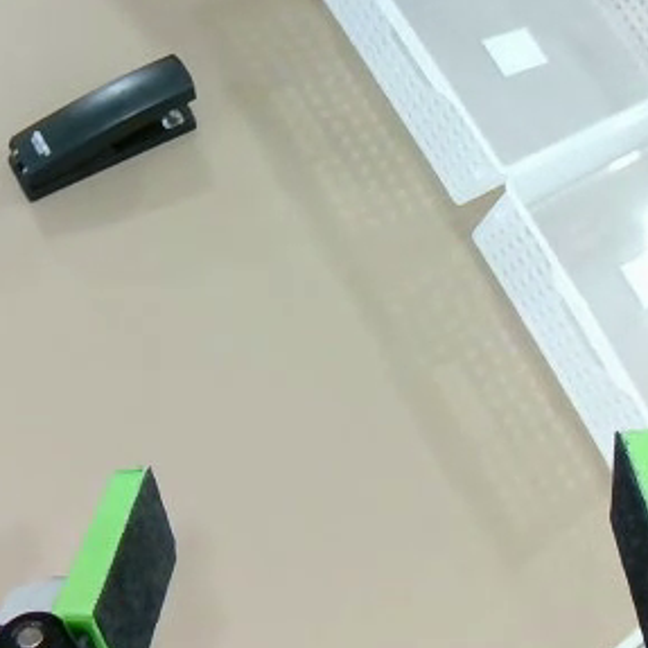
Q: What depth does the camera see the black stapler at? Use a full sentence.
A: Relative to the camera, the black stapler sits at a depth of 46.0 centimeters.
Q: What is the longest measurement of the black stapler? Use a full sentence.
A: Physically, the black stapler is about 11.7 centimeters in length.
Q: Measure the baskets located at (576, 328) to the black stapler located at (104, 127), straight line. Use a full sentence.
A: As the crow flies, the baskets to the black stapler is 30.8 centimeters.
